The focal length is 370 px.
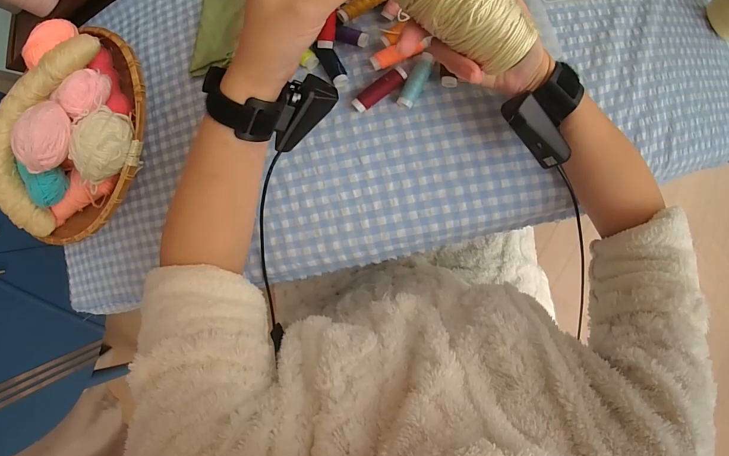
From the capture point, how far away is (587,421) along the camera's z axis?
0.179m

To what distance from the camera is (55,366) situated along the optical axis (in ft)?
2.416

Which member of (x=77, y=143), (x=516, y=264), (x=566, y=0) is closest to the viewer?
(x=77, y=143)

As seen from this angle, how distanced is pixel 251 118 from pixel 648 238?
34.3cm

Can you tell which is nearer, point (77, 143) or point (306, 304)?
point (77, 143)

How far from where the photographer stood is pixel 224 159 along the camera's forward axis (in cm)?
25.6

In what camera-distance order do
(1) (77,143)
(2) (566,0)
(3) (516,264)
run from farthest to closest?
(3) (516,264) > (2) (566,0) > (1) (77,143)

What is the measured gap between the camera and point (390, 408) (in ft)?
0.744

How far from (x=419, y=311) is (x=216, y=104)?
26.6 centimetres

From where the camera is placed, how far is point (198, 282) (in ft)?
0.904

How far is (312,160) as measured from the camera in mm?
368

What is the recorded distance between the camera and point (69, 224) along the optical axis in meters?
0.376

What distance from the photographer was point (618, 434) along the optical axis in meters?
0.160

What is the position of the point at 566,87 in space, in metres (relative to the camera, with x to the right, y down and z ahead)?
(0.176, -0.121, 0.263)

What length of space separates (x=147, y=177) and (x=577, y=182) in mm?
480

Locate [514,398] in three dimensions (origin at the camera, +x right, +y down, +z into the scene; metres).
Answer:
(0.108, 0.115, 0.219)

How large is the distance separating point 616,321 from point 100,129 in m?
0.516

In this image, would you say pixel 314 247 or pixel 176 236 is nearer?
pixel 176 236

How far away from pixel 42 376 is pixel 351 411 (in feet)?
3.605

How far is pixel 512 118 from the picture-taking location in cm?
26.7

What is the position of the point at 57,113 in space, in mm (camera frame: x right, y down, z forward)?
(-323, -133, 275)

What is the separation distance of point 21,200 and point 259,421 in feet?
1.329

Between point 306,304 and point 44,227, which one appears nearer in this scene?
point 44,227
